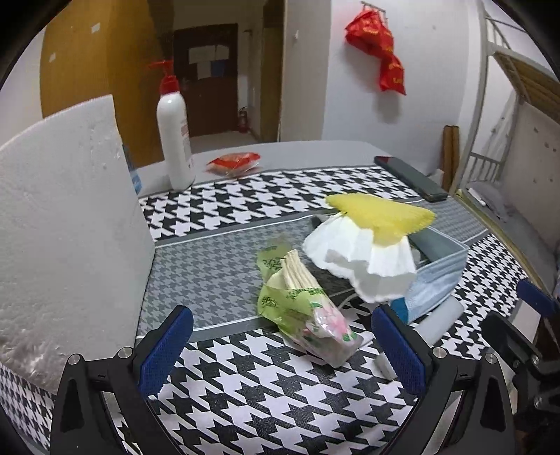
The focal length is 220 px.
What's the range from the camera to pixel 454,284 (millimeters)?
About 154 mm

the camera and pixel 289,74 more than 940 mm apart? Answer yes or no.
Yes

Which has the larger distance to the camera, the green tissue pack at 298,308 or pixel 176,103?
Pixel 176,103

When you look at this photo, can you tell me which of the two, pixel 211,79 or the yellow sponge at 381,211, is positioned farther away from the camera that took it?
Pixel 211,79

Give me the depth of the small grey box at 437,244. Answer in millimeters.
About 181 mm

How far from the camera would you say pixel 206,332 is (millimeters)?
About 143 mm

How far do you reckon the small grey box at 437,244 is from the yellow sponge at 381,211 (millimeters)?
About 74 mm

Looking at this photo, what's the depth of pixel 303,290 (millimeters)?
About 126 mm

